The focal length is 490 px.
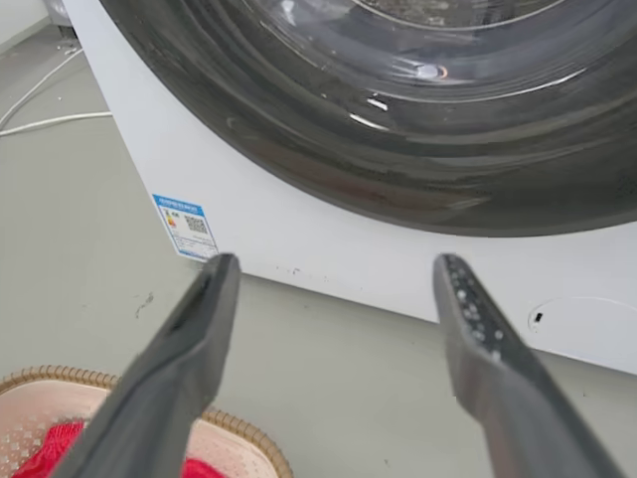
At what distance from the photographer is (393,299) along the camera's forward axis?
572mm

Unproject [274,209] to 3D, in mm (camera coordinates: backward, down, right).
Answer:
(-523, -33, -48)

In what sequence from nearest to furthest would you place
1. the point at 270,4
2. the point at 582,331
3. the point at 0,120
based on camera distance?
the point at 270,4 → the point at 582,331 → the point at 0,120

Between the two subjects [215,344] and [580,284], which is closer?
[215,344]

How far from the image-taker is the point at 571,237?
40.8 centimetres

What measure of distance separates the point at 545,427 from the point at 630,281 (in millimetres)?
429

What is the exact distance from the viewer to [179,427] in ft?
0.26

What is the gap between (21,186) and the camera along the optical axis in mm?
889

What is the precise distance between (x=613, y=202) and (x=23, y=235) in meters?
0.83

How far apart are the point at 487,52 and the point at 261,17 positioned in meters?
0.16

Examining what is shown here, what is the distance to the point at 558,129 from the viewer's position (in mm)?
303

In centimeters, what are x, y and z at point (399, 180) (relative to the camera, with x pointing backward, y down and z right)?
(-37.4, -4.5, 6.1)

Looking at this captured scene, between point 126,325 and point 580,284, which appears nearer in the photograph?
point 580,284

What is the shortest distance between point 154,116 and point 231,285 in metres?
0.42

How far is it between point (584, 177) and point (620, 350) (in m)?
0.28

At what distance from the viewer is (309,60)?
1.173 ft

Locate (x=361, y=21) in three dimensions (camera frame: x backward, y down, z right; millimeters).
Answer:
(-352, -158, 30)

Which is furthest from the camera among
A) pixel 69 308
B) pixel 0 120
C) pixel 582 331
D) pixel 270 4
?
pixel 0 120

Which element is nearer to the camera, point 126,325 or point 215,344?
point 215,344

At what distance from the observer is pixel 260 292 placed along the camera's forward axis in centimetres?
66.9

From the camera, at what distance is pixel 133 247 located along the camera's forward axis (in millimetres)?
751

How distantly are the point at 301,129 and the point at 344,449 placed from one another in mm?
339

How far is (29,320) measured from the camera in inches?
26.48
